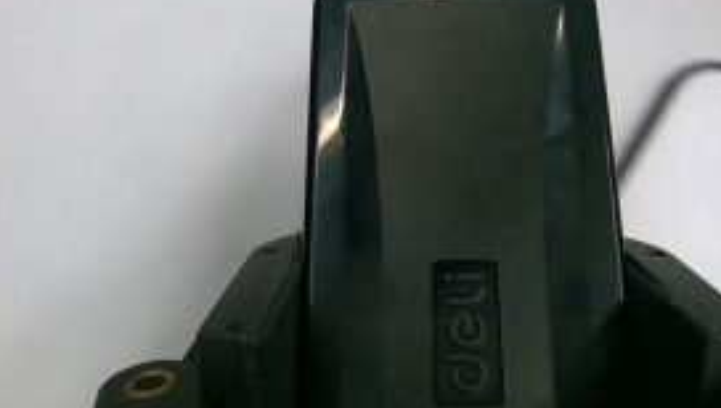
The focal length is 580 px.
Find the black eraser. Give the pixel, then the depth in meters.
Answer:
(459, 253), 0.076 meters

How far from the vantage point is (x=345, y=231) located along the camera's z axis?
7.9cm

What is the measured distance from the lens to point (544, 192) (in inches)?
3.10

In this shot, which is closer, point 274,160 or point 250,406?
point 250,406

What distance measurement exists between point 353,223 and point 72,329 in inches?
4.84

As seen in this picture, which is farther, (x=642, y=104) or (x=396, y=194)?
(x=642, y=104)

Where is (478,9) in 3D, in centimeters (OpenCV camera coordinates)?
(1.8, -3.0, 8.9)

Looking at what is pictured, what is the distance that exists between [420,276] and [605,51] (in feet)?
0.537

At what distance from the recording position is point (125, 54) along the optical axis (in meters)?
0.210

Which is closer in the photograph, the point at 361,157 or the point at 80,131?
the point at 361,157

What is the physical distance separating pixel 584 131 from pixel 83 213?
15.5 cm

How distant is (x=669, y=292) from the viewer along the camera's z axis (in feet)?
0.226

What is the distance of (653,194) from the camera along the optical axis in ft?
0.569

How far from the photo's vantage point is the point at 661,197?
0.173 metres

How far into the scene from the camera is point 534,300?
2.89 inches

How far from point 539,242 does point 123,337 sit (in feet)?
0.430

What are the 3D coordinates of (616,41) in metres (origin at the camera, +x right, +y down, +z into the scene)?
(0.093, -0.059, 0.205)

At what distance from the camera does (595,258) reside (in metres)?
0.076
